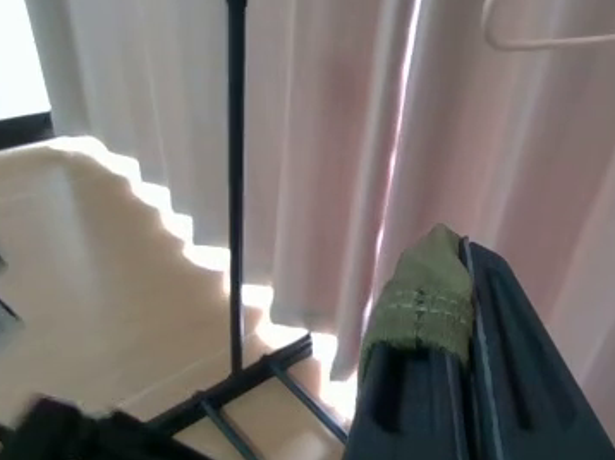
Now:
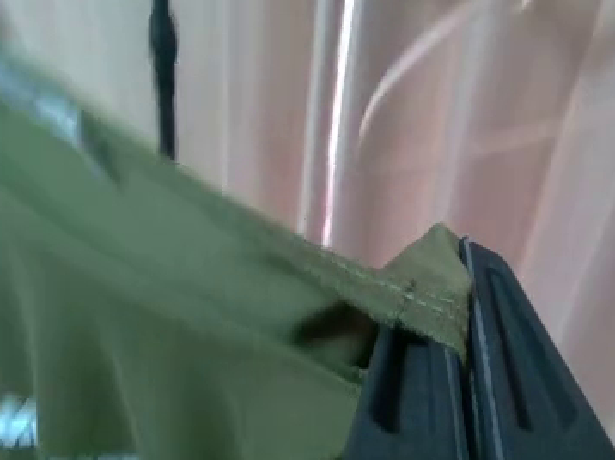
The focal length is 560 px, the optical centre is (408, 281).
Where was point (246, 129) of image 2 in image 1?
[317, 50]
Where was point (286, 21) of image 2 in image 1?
out of view
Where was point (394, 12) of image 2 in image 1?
out of view
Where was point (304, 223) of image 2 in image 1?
[371, 153]
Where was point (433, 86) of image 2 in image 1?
[520, 3]
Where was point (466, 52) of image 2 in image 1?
out of view
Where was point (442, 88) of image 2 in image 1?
[529, 5]
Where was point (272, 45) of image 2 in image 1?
out of view
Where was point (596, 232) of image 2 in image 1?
out of view
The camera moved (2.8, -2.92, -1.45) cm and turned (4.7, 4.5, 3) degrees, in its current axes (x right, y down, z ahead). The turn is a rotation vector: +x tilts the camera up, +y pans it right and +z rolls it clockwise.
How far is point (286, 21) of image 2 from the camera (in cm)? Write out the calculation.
In image 1: out of view, so can't triangulate
Depth by eye ≈ 66.7 cm
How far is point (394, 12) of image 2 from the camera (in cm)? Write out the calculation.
In image 1: out of view, so can't triangulate
Depth by eye ≈ 59.0 cm
